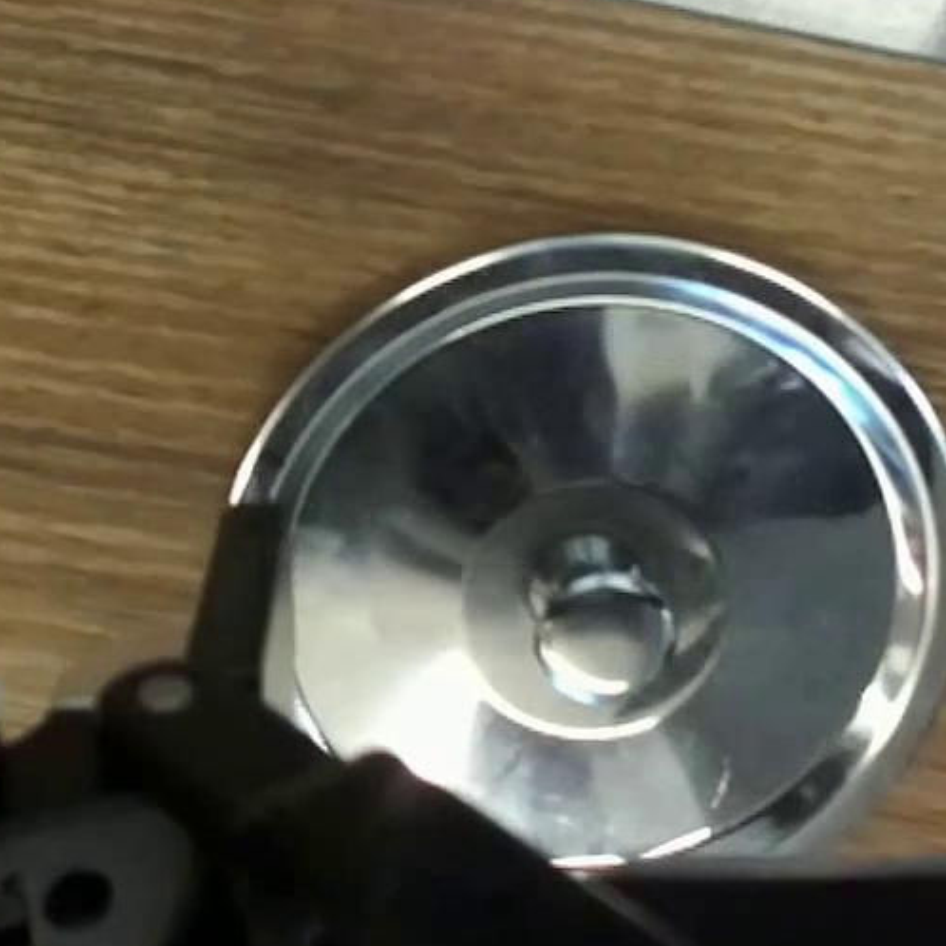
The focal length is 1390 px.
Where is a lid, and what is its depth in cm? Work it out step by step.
Pixel: (605, 466)
Edge pixels: (297, 387), (936, 696)
Apparent span = √((936 - 297)² + (696 - 387)²) = 710 px
True span ≈ 9.5 cm
Depth = focal length · true span / apparent span = 1390 · 9.5 / 710 = 18.6 cm
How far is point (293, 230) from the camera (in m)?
0.172
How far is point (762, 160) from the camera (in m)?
0.171
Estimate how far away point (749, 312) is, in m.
0.173
